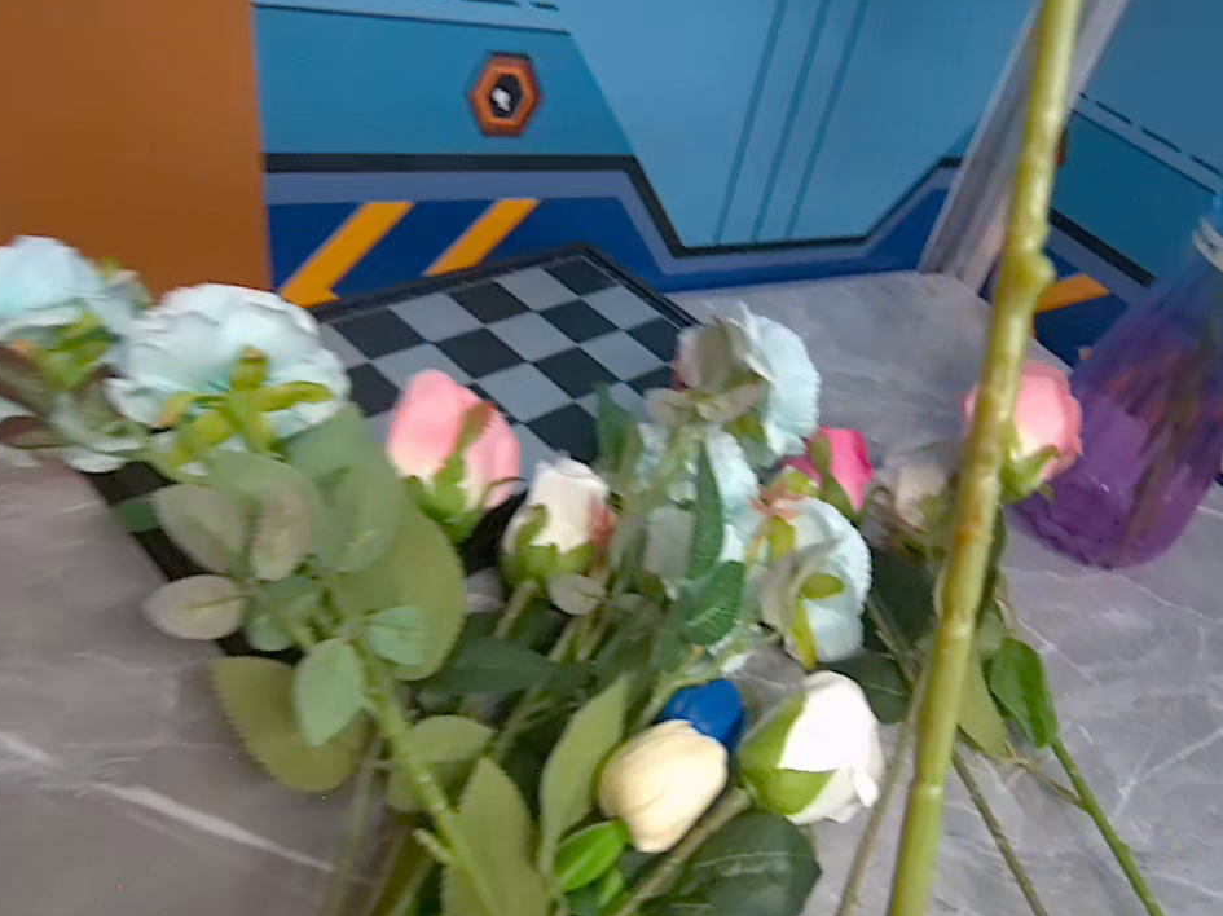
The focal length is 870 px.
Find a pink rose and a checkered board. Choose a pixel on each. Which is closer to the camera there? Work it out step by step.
Pink rose: pixel (456, 449), depth ~ 32.5 cm
Checkered board: pixel (550, 325), depth ~ 48.3 cm
Compare the depths: 32.5 < 48.3
Answer: pink rose
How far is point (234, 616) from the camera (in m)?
0.265
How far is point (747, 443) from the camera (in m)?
0.405
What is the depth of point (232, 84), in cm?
42.1
